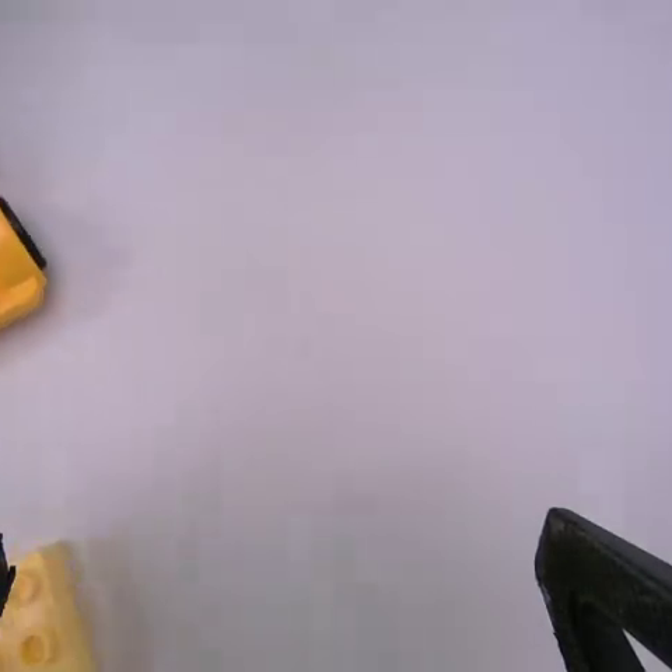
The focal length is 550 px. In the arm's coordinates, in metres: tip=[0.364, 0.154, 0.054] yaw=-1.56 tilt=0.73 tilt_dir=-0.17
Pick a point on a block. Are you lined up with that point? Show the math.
Block: pixel (39, 633)
Where the gripper would land if lowered vertically: (229, 517)
Gap right in the image: about -0.053 m
Gap up in the image: about -0.028 m
Image right, in the arm's axes = (cos(yaw), sin(yaw)) = (cos(-1.56), sin(-1.56)) = (0.011, -1.000)
Image up, in the arm's axes = (-sin(yaw), cos(yaw)) = (1.000, 0.011)
Move = gap right * image right + gap up * image up = -0.053 * (0.011, -1.000) + (-0.028) * (1.000, 0.011) = (-0.029, 0.053) m
Goal = tip + move = (0.364, 0.154) + (-0.029, 0.053) = (0.335, 0.207) m
Length of the move = sqrt((-0.029)^2 + 0.053^2) = 0.060 m
Lined up (within 0.02 m)? 0.060 >= 0.02, so no
